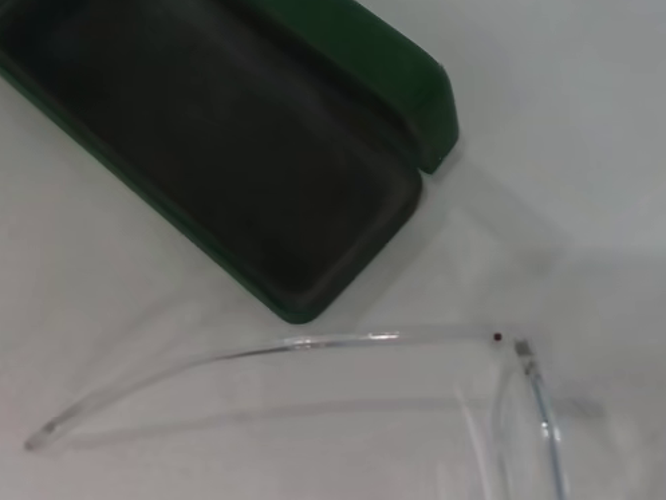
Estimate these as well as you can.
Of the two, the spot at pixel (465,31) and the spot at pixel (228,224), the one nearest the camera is the spot at pixel (228,224).
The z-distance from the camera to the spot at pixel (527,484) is 25.5 cm.
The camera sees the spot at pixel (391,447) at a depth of 25.9 cm.
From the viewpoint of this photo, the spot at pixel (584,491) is 25.4 cm away.
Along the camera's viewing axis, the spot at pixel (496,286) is 27.8 cm out.
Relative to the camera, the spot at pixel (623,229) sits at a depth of 28.5 cm.
